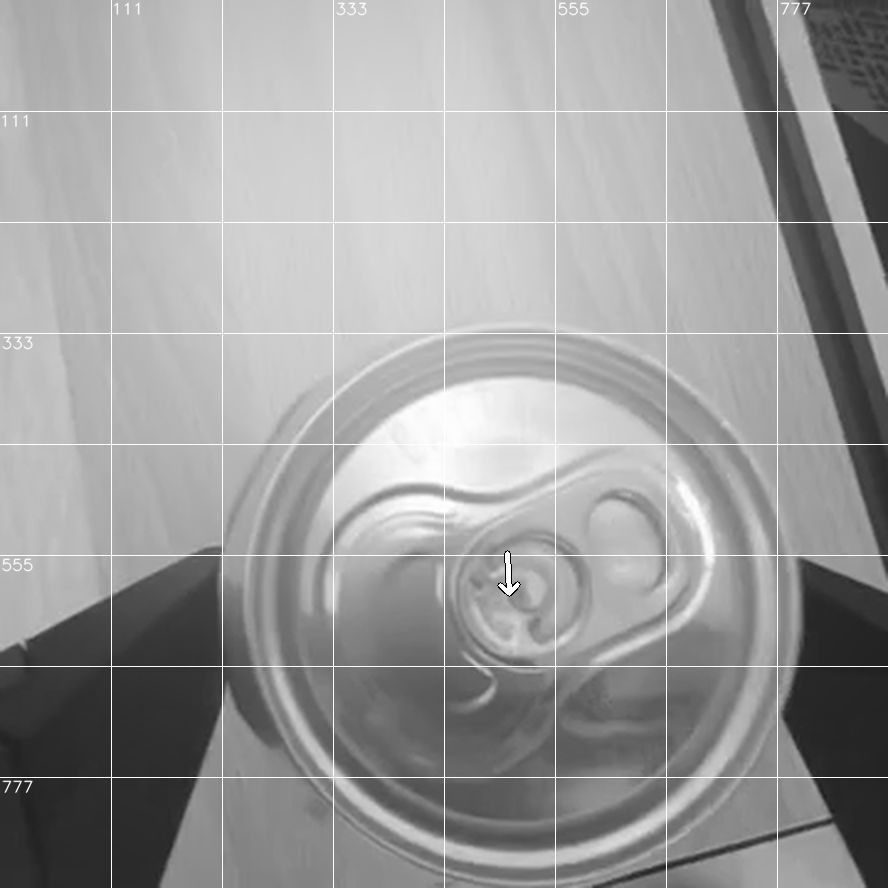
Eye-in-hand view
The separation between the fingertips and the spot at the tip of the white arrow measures 2.4 cm.
